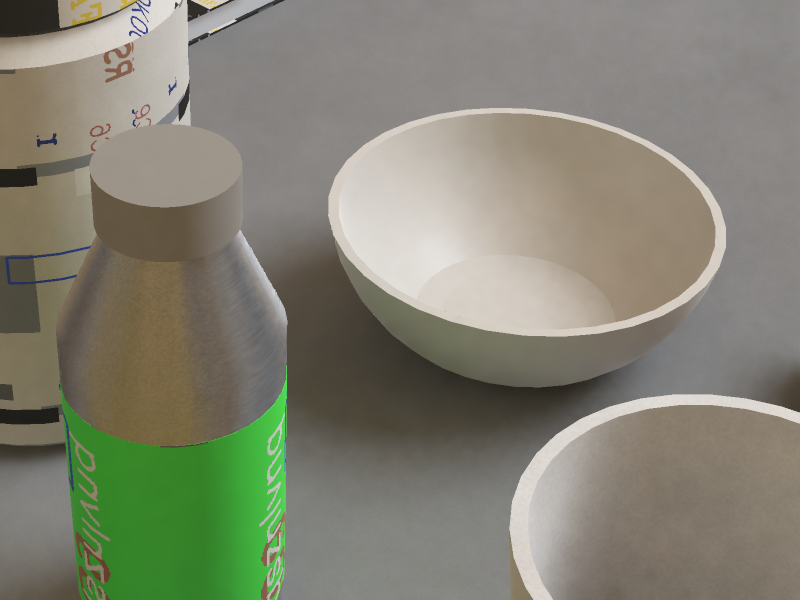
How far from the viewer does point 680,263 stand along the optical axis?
1.674 feet

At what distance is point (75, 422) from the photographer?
0.37 meters

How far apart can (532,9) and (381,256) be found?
198 millimetres

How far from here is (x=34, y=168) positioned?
409 mm

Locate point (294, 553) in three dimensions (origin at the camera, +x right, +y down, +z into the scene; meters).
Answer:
(-0.027, 0.064, 0.442)

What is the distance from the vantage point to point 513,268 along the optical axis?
1.761 feet

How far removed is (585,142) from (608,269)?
0.04 metres

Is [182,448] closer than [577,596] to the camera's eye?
No

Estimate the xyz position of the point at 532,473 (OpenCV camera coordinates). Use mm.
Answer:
(23, 30, 303)

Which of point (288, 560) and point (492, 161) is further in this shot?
point (492, 161)

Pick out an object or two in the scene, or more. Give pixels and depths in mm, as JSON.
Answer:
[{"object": "bottle", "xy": [174, 380], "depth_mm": 348}]

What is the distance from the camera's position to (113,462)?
363 millimetres

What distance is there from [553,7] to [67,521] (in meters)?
0.33

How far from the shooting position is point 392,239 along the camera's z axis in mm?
525

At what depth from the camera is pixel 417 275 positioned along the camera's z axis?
527 mm

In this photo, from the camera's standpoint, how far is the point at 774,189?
587 millimetres

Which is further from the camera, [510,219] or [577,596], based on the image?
[510,219]

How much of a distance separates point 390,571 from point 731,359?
0.14m
